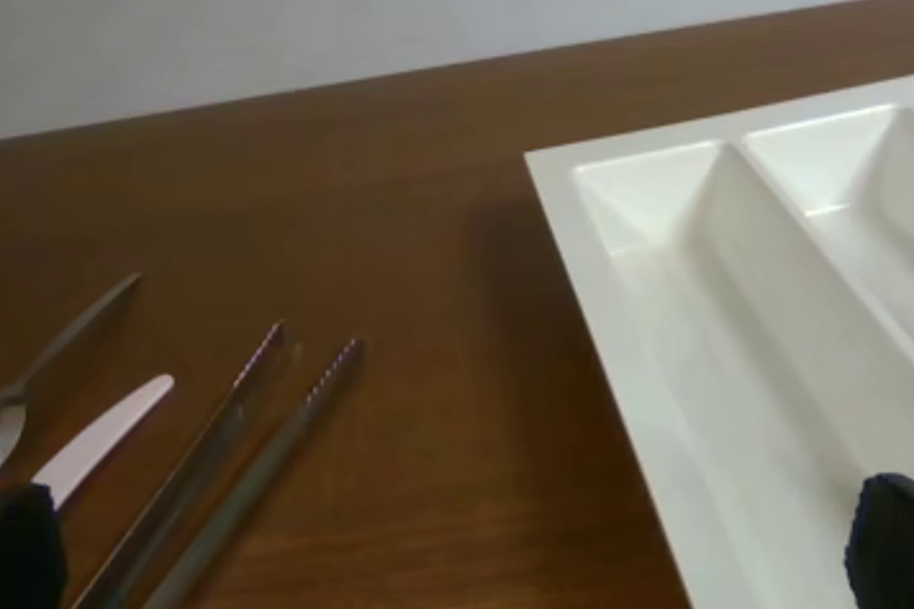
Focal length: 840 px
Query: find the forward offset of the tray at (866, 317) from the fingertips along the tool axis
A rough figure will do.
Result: 17 cm.
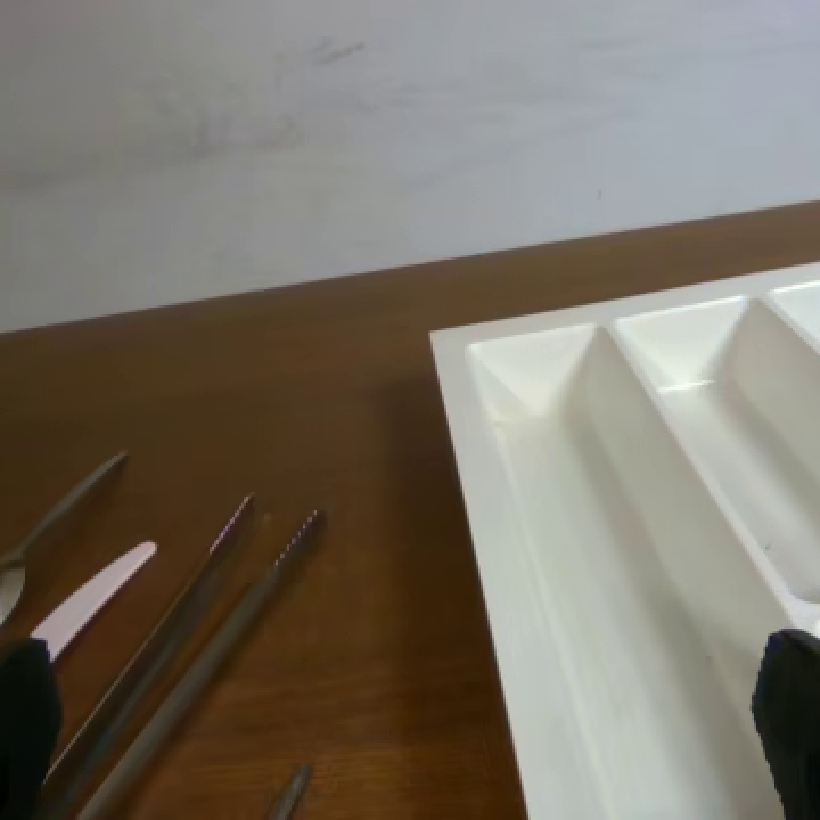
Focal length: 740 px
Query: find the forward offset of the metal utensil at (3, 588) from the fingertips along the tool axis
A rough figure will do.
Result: 21 cm.
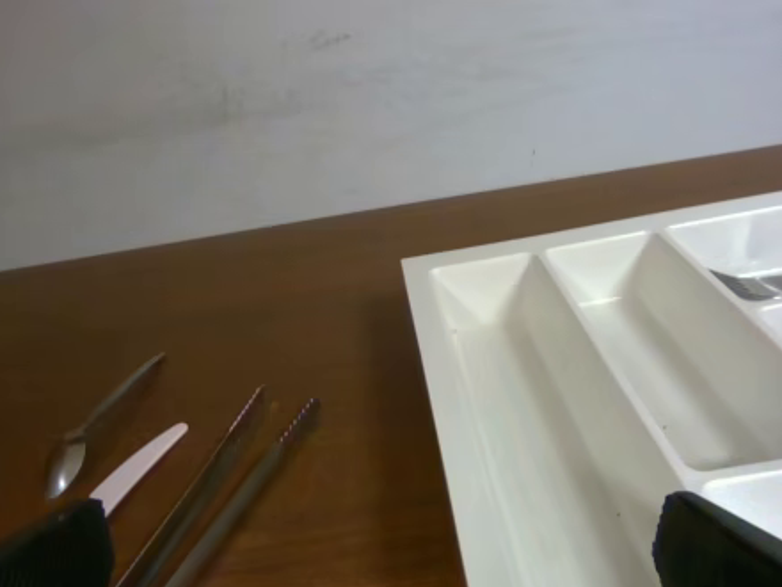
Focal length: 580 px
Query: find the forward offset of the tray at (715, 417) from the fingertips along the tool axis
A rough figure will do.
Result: 19 cm.
